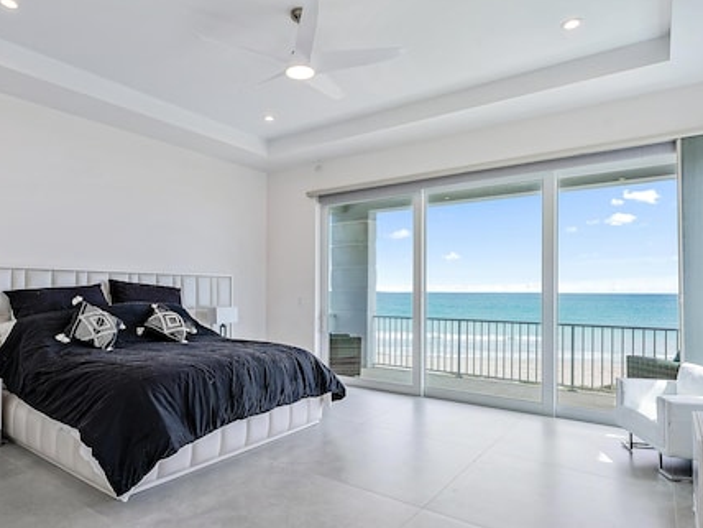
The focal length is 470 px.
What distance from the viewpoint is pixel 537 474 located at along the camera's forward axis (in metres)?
3.05

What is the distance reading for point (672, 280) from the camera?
4.16m

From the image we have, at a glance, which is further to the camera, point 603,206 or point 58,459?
point 603,206

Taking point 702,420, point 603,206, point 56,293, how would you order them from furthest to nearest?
point 603,206, point 56,293, point 702,420

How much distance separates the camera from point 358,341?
5789mm

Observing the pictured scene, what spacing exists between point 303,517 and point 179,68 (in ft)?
11.5

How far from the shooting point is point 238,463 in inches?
123

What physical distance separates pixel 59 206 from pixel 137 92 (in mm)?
1279

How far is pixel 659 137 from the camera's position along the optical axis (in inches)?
157

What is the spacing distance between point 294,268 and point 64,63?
11.1 ft

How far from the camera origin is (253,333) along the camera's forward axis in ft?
20.5

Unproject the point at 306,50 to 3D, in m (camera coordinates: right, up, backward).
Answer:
(-0.28, 1.26, -2.83)

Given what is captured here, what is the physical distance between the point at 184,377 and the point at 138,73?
8.91 feet

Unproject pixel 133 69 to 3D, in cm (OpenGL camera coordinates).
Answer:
(-184, 162, -390)

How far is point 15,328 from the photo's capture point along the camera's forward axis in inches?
135

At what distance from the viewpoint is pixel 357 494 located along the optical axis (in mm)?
2685

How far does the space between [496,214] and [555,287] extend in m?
1.02

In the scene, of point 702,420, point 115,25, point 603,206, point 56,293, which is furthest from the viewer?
point 603,206

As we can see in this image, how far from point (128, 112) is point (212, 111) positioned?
2.71 ft

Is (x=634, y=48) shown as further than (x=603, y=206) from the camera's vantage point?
No

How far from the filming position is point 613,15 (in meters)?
3.27

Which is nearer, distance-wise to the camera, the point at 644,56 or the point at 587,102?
the point at 644,56

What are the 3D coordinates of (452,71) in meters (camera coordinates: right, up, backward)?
(0.82, 1.59, -4.03)
